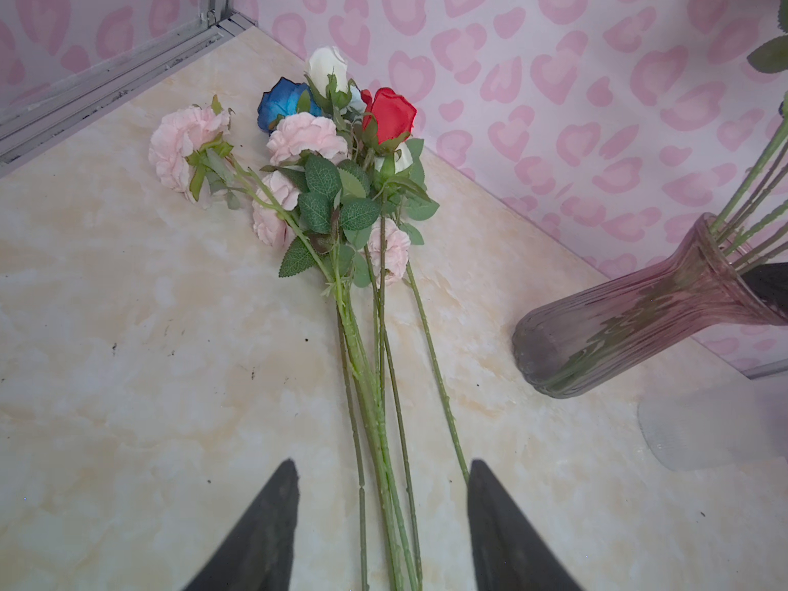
I need to line up with the loose flowers at (327, 188). How far sideways?
a. 44 millimetres right
b. 44 millimetres left
-> b. 44 millimetres left
Seen from my wrist camera, is the loose flowers at (327, 188) above or below my line, and how far?
a. 20 millimetres down
b. 20 millimetres up
-> b. 20 millimetres up
How much more must the gripper move forward for its fingers to be level with the loose flowers at (327, 188)?
a. 704 millimetres
b. 252 millimetres
c. 421 millimetres
-> b. 252 millimetres
